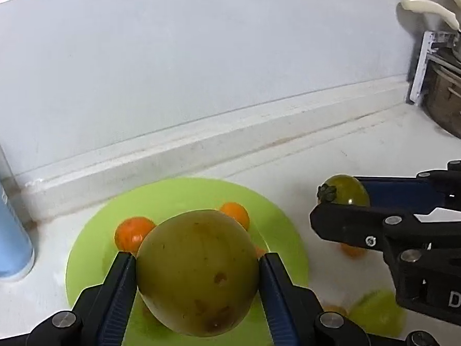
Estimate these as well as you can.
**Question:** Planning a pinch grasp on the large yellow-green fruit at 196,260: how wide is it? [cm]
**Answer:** 4.3cm.

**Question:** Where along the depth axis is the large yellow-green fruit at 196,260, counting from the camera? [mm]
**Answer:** 101mm.

